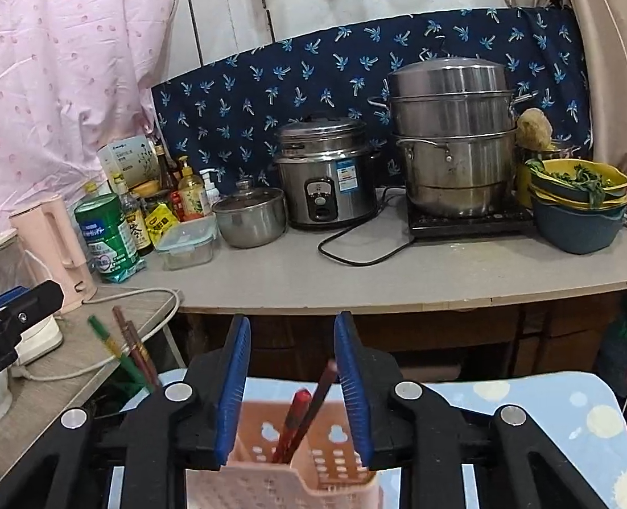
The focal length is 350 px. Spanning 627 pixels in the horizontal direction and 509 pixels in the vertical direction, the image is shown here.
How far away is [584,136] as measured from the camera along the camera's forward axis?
0.740 meters

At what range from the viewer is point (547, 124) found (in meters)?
0.683

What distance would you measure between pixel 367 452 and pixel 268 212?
0.816 m

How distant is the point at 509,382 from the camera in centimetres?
38.7

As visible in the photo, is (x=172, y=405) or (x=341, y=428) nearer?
(x=172, y=405)

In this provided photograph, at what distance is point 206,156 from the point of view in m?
1.203

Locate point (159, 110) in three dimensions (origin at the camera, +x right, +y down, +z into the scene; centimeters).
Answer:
(-56.2, -52.7, 113.2)

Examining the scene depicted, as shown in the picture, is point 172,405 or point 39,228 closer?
point 172,405

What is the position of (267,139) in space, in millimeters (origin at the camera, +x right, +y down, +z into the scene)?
(-149, -379, 1117)

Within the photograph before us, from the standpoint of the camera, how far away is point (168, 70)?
1144 mm

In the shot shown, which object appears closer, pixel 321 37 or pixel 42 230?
pixel 42 230

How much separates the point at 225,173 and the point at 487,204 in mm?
897

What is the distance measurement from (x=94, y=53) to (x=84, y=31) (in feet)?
0.274

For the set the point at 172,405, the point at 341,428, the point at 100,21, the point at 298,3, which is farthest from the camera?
the point at 298,3

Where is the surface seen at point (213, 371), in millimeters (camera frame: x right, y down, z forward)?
(-27, 32, 90)

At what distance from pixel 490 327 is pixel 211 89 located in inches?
42.51

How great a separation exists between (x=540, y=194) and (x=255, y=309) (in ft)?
1.948

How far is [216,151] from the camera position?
3.895 feet

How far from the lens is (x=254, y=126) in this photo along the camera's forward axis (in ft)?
3.612

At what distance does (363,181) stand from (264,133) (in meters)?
0.439

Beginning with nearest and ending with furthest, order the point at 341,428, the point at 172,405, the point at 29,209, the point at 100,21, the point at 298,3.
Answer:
the point at 172,405
the point at 341,428
the point at 29,209
the point at 100,21
the point at 298,3

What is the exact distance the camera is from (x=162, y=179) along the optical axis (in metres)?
1.062

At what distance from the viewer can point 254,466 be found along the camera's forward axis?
0.207 metres
